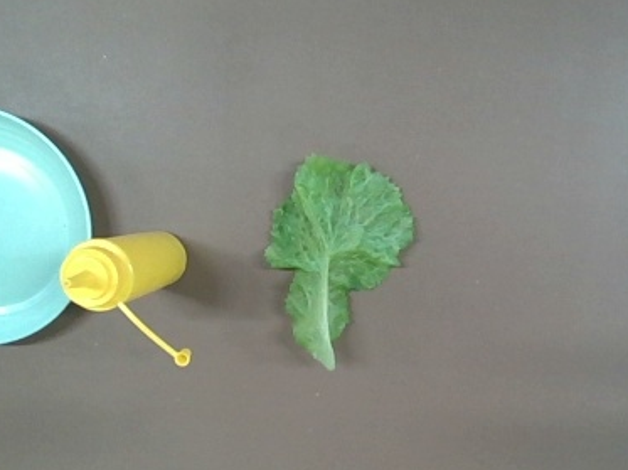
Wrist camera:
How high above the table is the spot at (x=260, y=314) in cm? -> 0.0 centimeters
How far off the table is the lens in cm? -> 55.8 centimeters
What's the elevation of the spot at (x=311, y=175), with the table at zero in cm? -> 2.1 centimeters
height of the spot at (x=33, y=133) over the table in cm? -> 2.6 centimeters
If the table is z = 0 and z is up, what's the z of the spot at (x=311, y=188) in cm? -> 2.4 centimeters
